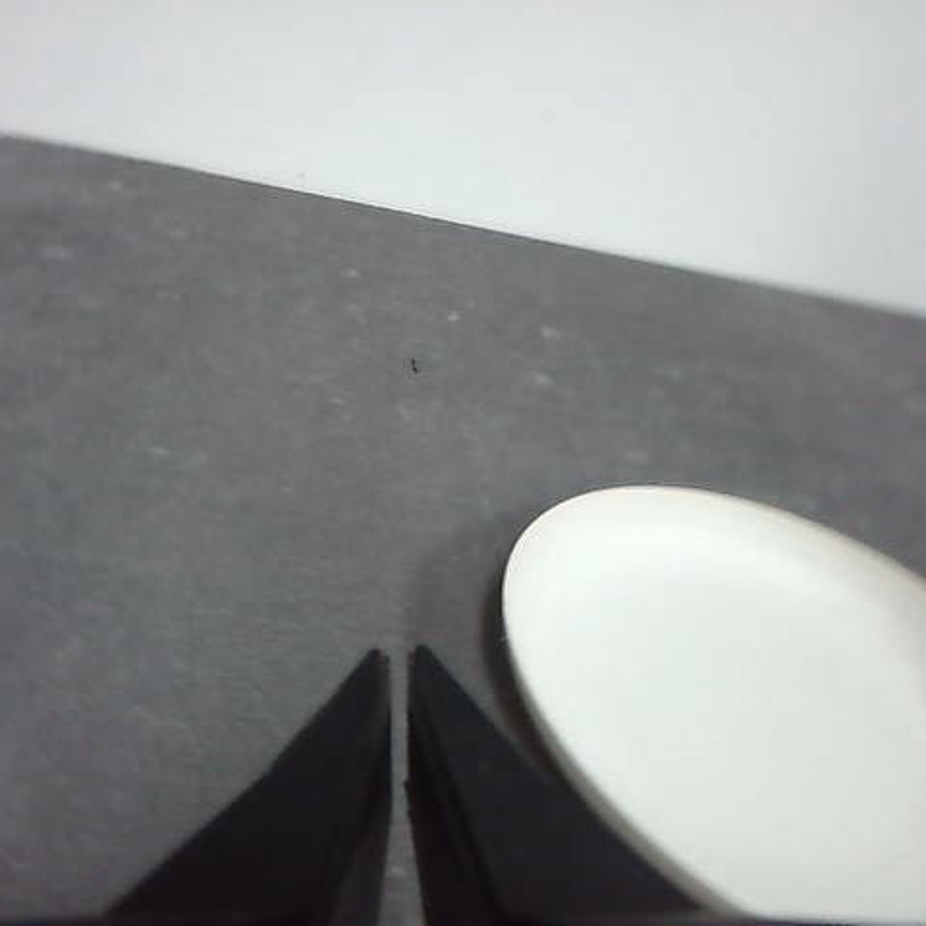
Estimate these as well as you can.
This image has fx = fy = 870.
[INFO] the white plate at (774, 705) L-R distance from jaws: 13 cm to the right
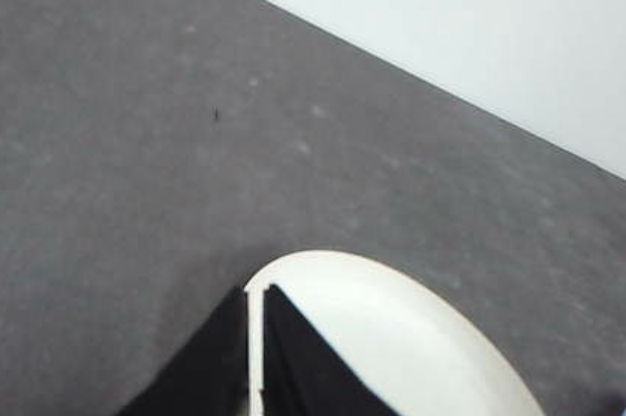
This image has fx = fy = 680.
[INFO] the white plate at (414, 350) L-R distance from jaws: 9 cm to the right
